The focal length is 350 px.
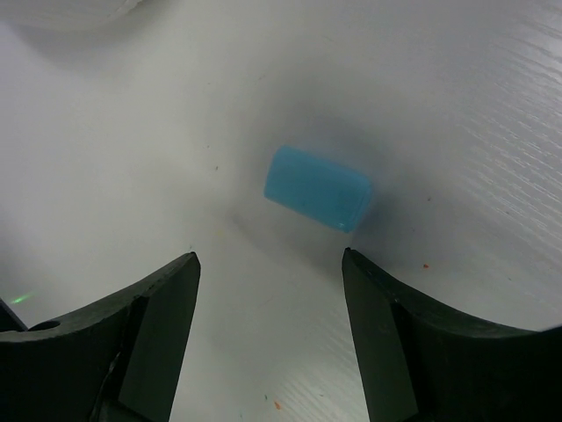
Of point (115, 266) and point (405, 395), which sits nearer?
point (405, 395)

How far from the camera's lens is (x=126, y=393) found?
80mm

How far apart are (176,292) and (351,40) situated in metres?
0.110

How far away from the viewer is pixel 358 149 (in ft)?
0.447

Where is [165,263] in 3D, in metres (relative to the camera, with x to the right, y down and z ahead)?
(-0.069, 0.029, 0.205)

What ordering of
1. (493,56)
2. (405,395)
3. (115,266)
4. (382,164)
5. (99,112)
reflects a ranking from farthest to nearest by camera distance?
(115,266), (99,112), (382,164), (493,56), (405,395)

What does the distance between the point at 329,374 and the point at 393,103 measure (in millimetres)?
127

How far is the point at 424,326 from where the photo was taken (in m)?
0.069

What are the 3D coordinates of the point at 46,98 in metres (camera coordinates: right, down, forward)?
(-0.153, -0.075, 0.222)

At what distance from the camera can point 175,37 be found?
164mm

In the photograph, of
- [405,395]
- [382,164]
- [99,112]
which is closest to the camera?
[405,395]

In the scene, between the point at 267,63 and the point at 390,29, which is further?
the point at 267,63

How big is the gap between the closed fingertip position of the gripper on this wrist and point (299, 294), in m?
0.028

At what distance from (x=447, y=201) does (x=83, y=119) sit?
0.206 m

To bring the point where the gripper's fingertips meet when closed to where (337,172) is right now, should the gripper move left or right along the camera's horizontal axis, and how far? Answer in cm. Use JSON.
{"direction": "right", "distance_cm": 2.7}

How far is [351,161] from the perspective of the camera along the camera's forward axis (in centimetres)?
13.9

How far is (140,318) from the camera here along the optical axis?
87 mm

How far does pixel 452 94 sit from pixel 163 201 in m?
0.150

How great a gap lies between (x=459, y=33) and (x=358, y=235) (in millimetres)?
80

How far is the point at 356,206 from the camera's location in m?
0.135

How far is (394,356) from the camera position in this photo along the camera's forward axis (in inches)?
3.19

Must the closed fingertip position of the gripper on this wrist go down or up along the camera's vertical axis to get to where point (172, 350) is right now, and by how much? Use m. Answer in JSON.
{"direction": "down", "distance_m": 0.025}

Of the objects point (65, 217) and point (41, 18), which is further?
point (65, 217)

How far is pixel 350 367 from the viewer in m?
0.162

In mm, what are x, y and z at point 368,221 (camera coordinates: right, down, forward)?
(35, 3, 141)

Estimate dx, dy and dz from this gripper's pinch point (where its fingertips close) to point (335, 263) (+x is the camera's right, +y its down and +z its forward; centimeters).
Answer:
(2.8, 0.3, 0.4)

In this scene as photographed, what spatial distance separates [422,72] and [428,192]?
42mm
